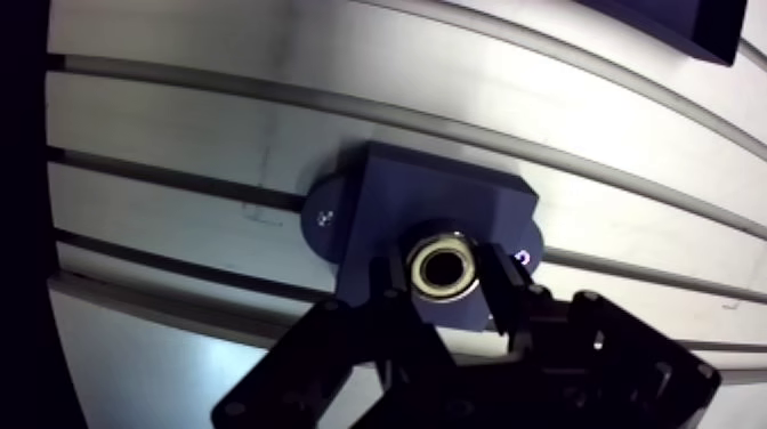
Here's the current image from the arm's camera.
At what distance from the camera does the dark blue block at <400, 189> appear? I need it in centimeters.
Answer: 17.5
